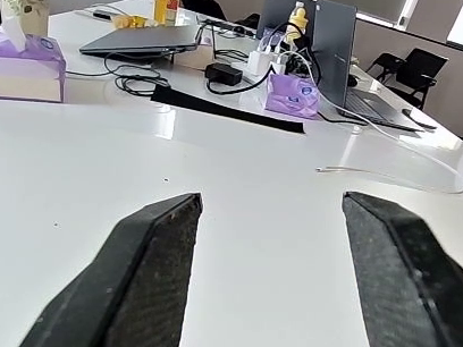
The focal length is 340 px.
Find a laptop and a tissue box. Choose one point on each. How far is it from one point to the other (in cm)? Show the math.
Laptop: at (101, 47), depth ≈ 71.3 cm
Tissue box: at (6, 73), depth ≈ 43.5 cm
Gap in the image plane ≈ 14.1 cm
Depth gap = 71.3 − 43.5 = 27.8 cm
Straight-line distance = √(gap in the image plane² + depth gap²) = √(14.1² + 27.8²) = 31.2 cm
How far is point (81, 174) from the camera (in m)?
0.353
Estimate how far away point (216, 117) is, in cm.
60.2
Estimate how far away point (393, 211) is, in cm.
7.8
